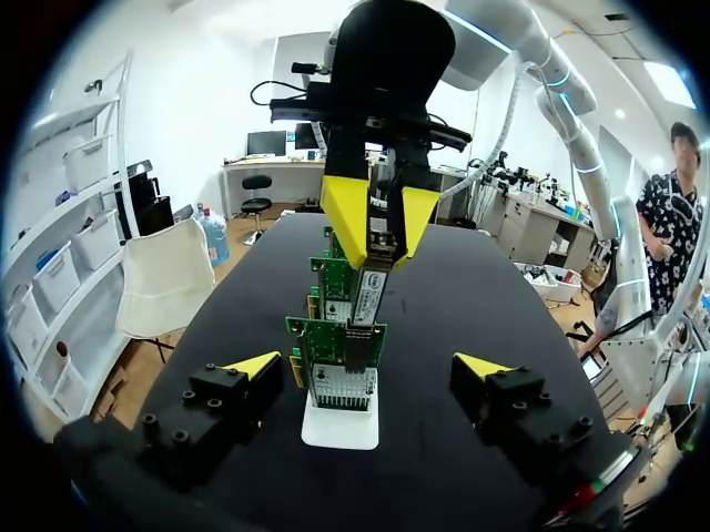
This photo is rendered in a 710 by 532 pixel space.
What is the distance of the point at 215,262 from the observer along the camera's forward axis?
172.6cm

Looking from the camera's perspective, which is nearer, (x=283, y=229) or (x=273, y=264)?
(x=273, y=264)

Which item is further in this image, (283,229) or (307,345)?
(283,229)

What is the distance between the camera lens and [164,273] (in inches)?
33.20

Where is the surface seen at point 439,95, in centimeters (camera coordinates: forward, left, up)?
(218.5, -91.7, 217.7)

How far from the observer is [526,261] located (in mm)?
1736

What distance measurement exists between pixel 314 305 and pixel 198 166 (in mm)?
2574

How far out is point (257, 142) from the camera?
255.1cm

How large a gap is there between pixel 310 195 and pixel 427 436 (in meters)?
3.06

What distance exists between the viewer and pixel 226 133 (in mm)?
2079

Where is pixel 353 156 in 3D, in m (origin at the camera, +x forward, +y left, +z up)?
(0.111, 0.007, 0.059)

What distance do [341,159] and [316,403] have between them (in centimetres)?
20.2

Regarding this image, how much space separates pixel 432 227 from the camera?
71.4cm

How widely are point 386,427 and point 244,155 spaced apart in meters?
3.40

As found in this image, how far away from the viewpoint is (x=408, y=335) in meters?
0.34

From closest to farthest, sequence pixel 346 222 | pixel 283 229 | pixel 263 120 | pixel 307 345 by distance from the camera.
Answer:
pixel 346 222 < pixel 307 345 < pixel 283 229 < pixel 263 120

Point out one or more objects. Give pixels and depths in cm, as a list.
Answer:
- slim silver optical module (369, 289): 11.8 cm

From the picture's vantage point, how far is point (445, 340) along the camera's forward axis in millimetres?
327
